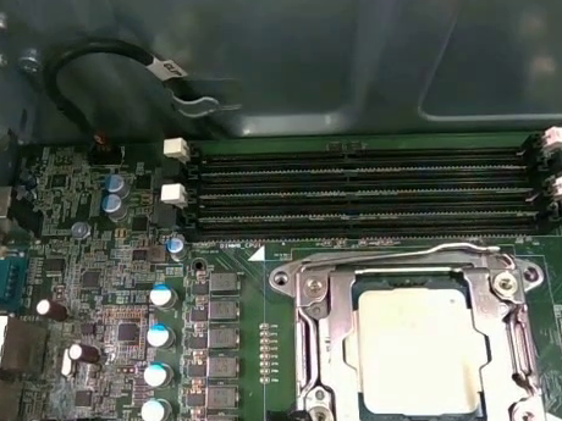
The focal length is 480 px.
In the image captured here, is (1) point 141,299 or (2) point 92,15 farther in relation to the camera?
(1) point 141,299

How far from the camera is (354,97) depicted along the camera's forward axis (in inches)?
7.51

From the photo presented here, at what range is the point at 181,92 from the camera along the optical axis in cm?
18.5

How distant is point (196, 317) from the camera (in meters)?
0.178

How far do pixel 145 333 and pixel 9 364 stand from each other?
47mm

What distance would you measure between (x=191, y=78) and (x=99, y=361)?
0.364 feet

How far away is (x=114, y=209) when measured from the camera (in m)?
0.190

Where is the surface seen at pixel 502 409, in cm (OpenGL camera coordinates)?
(7.4, -6.7, -15.9)

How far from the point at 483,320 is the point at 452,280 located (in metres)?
0.018

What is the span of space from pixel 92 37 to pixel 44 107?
0.136 ft

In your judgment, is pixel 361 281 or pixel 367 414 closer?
pixel 367 414

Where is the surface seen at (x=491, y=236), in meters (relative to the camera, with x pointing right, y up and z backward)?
(0.082, -0.010, -0.190)

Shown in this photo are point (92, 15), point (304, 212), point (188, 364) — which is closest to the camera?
point (92, 15)

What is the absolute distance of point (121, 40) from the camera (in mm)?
161

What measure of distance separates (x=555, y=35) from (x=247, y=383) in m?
0.155

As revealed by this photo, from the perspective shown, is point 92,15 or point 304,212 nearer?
point 92,15

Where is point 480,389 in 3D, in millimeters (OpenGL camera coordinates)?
(68, -61, -162)

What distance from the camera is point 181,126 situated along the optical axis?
8.00 inches

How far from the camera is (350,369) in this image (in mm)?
165

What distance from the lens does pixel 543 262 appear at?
7.33 inches

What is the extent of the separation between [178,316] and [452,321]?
0.100 meters

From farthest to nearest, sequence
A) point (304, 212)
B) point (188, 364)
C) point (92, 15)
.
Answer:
point (304, 212)
point (188, 364)
point (92, 15)

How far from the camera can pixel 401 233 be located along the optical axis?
190 millimetres
